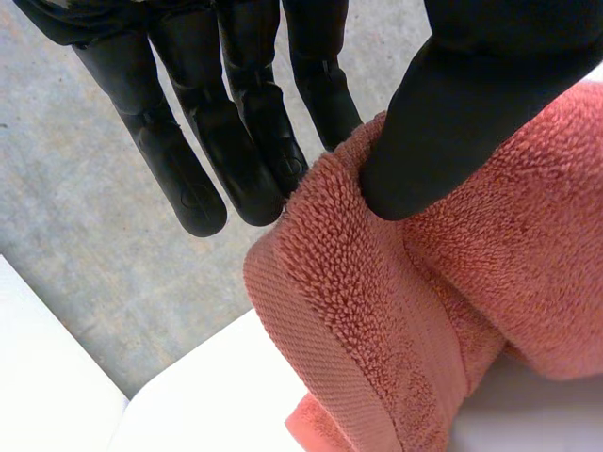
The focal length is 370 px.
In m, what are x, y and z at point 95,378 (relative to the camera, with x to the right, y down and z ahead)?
(-0.334, 0.241, 0.591)

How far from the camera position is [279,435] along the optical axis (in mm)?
319

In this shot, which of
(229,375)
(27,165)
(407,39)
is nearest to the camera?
(229,375)

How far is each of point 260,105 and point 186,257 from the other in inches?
21.55

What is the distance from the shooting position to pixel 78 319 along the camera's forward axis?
62.0 centimetres

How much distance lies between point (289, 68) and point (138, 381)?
24.13 inches

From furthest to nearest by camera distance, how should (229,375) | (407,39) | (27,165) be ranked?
(407,39) → (27,165) → (229,375)

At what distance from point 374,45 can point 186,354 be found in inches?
25.76

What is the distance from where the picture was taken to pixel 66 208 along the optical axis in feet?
1.955

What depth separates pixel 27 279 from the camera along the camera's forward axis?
0.596 meters

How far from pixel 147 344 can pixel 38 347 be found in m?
0.167

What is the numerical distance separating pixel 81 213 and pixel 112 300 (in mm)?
156

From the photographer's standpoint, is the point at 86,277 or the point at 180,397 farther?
the point at 86,277

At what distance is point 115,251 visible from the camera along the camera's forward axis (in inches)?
24.38

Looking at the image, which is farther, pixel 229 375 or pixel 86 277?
pixel 86 277

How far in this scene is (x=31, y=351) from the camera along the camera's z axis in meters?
0.507

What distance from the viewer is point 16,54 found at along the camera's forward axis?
55.6 centimetres

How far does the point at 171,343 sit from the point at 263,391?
1.054 feet

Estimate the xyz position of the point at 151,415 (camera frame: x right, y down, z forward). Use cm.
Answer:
(-21.3, 26.3, 51.6)

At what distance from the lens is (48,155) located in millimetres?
581

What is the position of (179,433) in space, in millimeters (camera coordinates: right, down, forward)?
(-142, 236, 422)

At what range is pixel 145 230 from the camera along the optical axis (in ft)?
2.050

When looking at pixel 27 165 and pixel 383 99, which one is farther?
pixel 383 99
